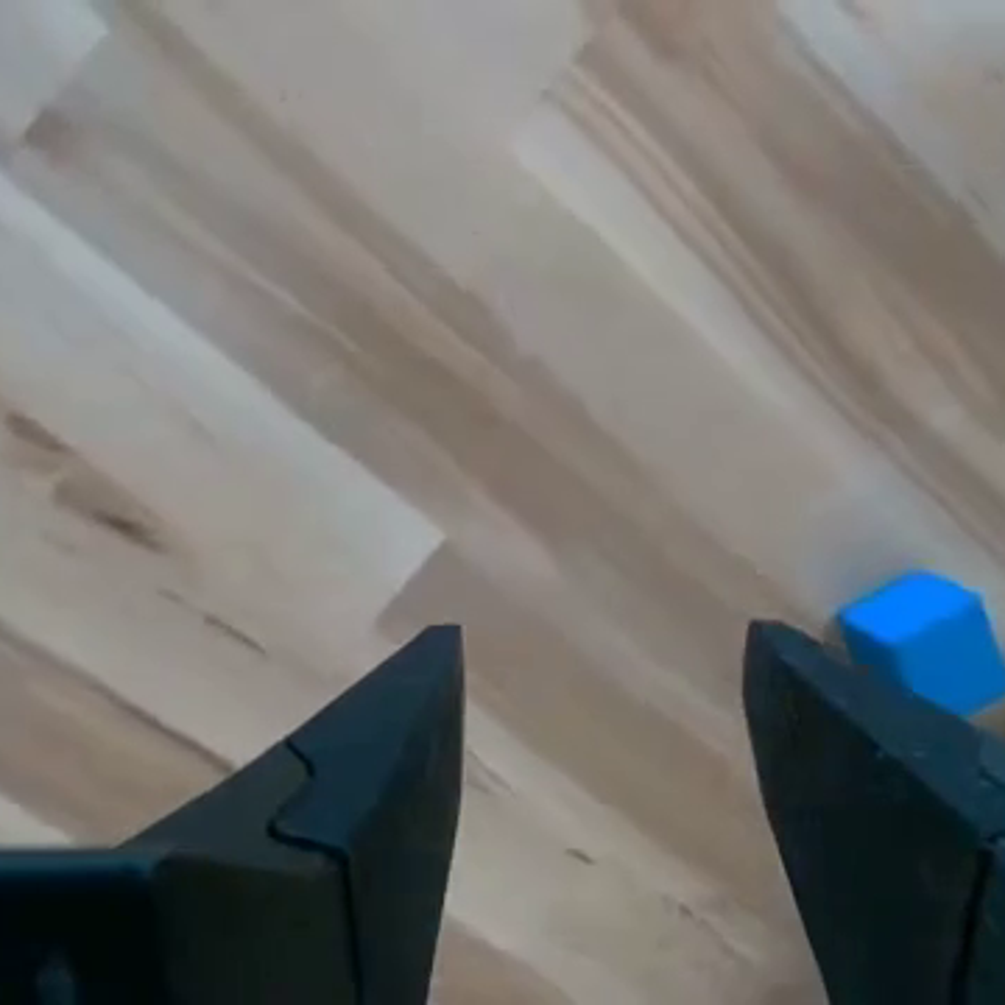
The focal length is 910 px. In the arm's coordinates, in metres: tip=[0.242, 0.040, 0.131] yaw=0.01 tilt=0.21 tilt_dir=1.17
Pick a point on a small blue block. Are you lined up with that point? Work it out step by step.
Small blue block: pixel (917, 629)
Spot straight below the gripper: (520, 487)
Error right in the picture ~ 0.108 m
Error up in the picture ~ -0.037 m
Picture right, in the arm's axes = (cos(yaw), sin(yaw)) = (cos(0.01), sin(0.01)) = (1.000, 0.010)
Picture up, in the arm's axes = (-sin(yaw), cos(yaw)) = (-0.010, 1.000)
Move = error right * picture right + error up * picture up = 0.108 * (1.000, 0.010) + (-0.037) * (-0.010, 1.000) = (0.108, -0.036) m
New position = tip + move = (0.242, 0.040) + (0.108, -0.036) = (0.350, 0.004) m
Distance to move = sqrt(0.108**2 + (-0.036)**2) = 0.114 m
Lined up (within 0.02 m)? 0.114 >= 0.02, so no
